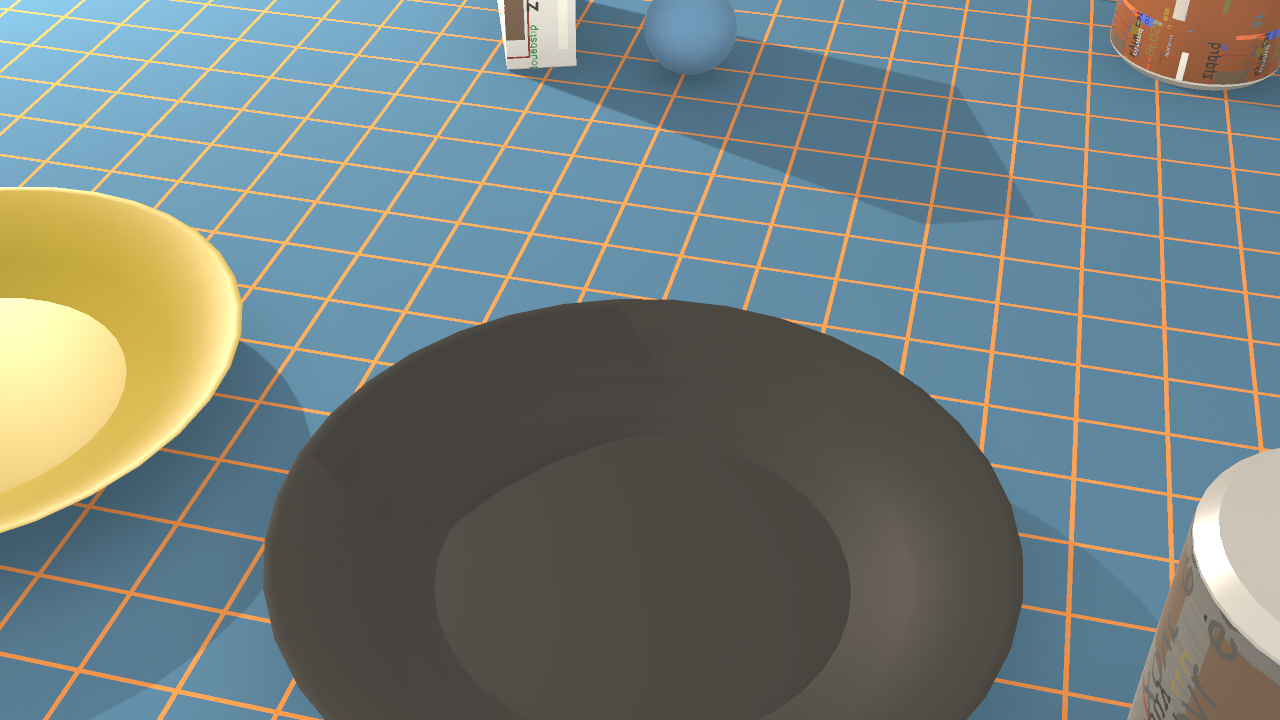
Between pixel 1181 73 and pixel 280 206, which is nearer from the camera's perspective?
pixel 280 206

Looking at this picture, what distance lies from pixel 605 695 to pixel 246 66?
1.255 ft

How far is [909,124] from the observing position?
2.118ft

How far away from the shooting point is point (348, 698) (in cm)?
38.4

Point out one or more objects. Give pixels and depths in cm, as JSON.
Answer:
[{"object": "plate", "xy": [642, 530], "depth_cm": 45.5}]

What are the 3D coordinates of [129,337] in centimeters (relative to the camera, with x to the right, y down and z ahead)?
(-17.1, -0.8, 52.0)

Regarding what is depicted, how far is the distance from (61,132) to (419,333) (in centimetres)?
20.7

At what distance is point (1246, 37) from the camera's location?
0.651m

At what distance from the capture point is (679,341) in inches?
19.70

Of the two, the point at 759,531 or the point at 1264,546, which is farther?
the point at 759,531

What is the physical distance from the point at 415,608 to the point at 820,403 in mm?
141

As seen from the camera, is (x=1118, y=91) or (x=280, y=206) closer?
(x=280, y=206)

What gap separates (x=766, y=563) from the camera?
44.5 cm

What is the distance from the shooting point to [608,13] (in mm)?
721

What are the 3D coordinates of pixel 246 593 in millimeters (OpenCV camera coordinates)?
(-111, 66, 439)

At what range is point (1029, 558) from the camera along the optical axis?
453mm

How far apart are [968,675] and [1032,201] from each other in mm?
263

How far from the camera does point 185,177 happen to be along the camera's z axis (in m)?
0.608
